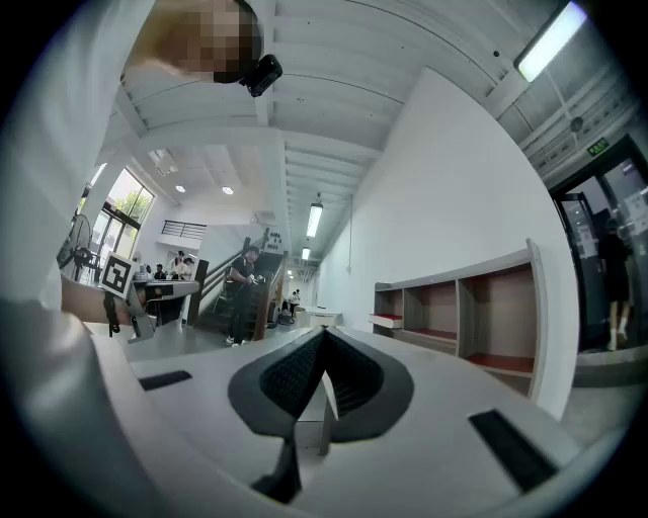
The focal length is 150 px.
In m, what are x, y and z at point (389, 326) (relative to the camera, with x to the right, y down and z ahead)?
(0.322, 0.360, 0.689)

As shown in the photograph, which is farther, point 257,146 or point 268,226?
point 268,226

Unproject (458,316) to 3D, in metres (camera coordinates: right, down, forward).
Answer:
(0.439, 0.203, 0.387)

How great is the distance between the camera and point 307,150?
5.796ft

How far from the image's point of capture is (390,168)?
1.271 meters

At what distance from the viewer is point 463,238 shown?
0.523m

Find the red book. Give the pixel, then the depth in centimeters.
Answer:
(393,323), 66.7 centimeters

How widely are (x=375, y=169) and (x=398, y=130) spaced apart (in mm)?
555

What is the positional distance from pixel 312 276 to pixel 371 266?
380.8 centimetres

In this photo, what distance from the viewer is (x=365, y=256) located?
1.671 meters

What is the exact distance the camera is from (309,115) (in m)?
1.293

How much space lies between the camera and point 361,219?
1.960 m

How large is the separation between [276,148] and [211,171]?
7.087 ft

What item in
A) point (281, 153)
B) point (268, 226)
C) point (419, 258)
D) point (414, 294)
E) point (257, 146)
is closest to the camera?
point (414, 294)

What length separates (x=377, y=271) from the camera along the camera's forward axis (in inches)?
52.43

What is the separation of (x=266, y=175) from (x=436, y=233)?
2.196m

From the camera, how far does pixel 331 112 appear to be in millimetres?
1240

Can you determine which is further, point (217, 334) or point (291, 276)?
point (291, 276)

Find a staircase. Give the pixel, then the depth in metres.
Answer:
(214, 317), 2.829 metres
